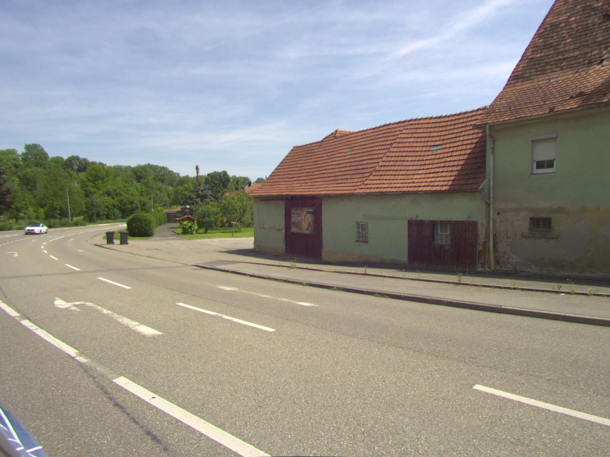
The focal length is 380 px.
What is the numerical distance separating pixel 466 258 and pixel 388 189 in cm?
456

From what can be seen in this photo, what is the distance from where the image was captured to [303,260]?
885 inches

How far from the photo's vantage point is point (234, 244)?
3833cm

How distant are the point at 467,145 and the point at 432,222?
3854 mm

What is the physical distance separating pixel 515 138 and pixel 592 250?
4.16 meters

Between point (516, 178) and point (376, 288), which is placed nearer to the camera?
point (376, 288)

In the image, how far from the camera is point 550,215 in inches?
474

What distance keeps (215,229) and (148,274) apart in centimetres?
3613

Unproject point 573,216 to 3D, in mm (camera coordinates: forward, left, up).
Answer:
(11524, -8134, 356)

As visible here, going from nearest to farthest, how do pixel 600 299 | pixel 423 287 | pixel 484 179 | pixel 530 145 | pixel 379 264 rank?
pixel 600 299
pixel 423 287
pixel 530 145
pixel 484 179
pixel 379 264

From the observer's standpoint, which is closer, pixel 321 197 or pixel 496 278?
pixel 496 278

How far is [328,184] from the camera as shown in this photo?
21.3 m

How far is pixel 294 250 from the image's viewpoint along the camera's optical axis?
76.4ft

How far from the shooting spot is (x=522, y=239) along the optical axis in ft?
41.8

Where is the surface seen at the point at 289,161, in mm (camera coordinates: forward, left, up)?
(28573, 1129, 4921)

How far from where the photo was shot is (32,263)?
1841 cm

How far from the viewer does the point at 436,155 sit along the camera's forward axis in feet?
56.1

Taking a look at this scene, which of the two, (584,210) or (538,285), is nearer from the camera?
(538,285)

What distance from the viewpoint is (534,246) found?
12450 mm

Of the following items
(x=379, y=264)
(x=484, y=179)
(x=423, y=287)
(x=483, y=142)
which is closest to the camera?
(x=423, y=287)

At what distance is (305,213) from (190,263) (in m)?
7.28

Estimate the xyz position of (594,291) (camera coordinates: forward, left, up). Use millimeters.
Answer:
(8267, -6281, -1326)

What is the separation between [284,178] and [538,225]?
17.3 meters
